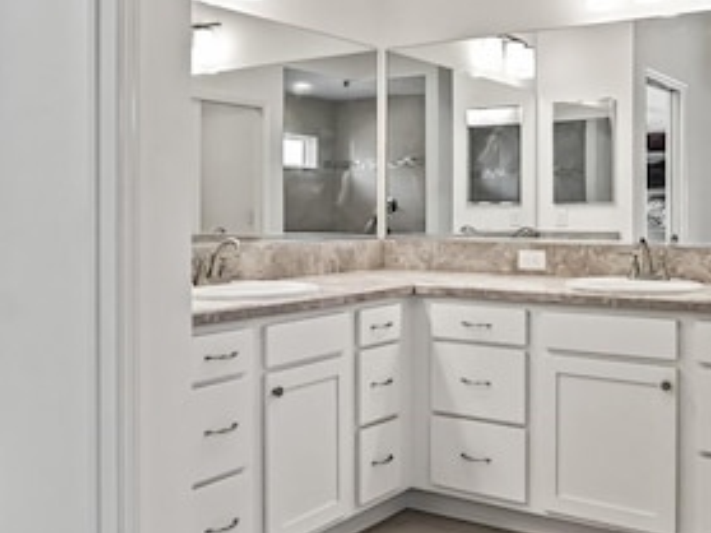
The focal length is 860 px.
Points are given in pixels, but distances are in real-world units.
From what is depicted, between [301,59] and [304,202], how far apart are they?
2.01 ft

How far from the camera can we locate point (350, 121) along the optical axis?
3.90 metres

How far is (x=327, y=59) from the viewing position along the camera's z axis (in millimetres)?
3798

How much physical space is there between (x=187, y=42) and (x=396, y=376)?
4.86ft

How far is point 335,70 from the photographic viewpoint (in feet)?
12.6

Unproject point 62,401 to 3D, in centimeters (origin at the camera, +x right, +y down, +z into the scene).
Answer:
(-75, 34, 234)

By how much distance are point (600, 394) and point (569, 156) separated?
3.66ft

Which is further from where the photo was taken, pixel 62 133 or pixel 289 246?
pixel 289 246

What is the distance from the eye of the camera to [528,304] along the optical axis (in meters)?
2.89

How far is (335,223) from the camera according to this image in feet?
12.6

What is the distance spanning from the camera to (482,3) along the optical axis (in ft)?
12.2

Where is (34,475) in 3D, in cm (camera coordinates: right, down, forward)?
(-85, 55, 245)

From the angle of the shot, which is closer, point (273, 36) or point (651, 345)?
point (651, 345)

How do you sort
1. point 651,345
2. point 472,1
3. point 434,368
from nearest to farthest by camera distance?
point 651,345
point 434,368
point 472,1

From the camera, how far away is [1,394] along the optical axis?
252cm

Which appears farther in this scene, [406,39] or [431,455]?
[406,39]

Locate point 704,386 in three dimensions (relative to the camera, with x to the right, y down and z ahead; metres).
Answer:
(1.08, 0.37, 2.56)

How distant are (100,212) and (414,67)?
2.20m

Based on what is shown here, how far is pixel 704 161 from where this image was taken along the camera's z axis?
10.2 ft

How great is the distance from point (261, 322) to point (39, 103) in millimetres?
851

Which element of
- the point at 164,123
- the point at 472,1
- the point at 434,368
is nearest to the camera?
the point at 164,123

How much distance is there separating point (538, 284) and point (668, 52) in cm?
104

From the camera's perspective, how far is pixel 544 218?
357 centimetres
